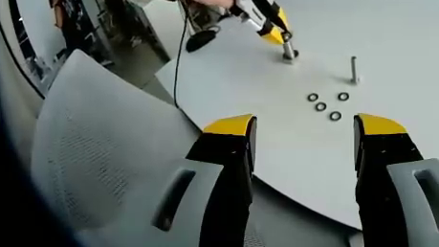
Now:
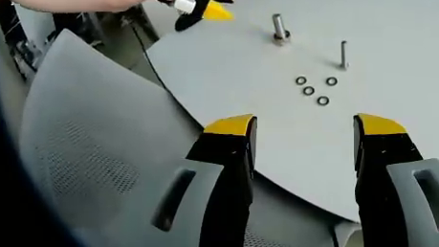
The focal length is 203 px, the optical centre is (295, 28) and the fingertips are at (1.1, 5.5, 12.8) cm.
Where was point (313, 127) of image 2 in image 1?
[323, 142]
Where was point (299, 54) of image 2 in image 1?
[310, 71]
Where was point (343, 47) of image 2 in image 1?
[353, 62]
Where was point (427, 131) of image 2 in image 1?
[434, 140]
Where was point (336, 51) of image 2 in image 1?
[346, 66]
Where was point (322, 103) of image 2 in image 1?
[335, 118]
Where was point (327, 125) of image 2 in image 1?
[337, 140]
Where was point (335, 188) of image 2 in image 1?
[341, 198]
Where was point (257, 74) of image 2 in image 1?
[269, 92]
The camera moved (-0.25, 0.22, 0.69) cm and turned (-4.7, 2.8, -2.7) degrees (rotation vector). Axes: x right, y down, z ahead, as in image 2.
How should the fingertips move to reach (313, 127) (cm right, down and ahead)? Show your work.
In image 1: (323, 142)
Lens distortion: too large to triangulate
Estimated depth ≈ 26.1 cm
Right of the camera ≈ 2.4 cm
Down from the camera ≈ 14.1 cm
Offset = (right, down, depth) - fingertips = (2.4, 14.1, 26.1) - (1.1, 5.5, 12.8) = (1.3, 8.6, 13.3) cm
Between the fingers? no
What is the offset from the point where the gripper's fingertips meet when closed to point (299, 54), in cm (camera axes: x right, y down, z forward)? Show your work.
In image 1: (310, 71)
Lens distortion: small
With the camera's turn undone = (310, 71) rotated by (4.7, -2.8, 2.7) degrees = (298, 54)
Disparity in x = 298 - 299 = -1 px, too small to triangulate
Estimated depth ≈ 39.0 cm
Right of the camera = (x - centre x) · depth / focal length = (299 - 295) · 39.0 / 203 = 0.8 cm
Down from the camera = (y - centre y) · depth / focal length = (54 - 28) · 39.0 / 203 = 5.0 cm
Offset = (right, down, depth) - fingertips = (0.8, 5.0, 39.0) - (1.1, 5.5, 12.8) = (-0.3, -0.5, 26.2) cm
Between the fingers? no
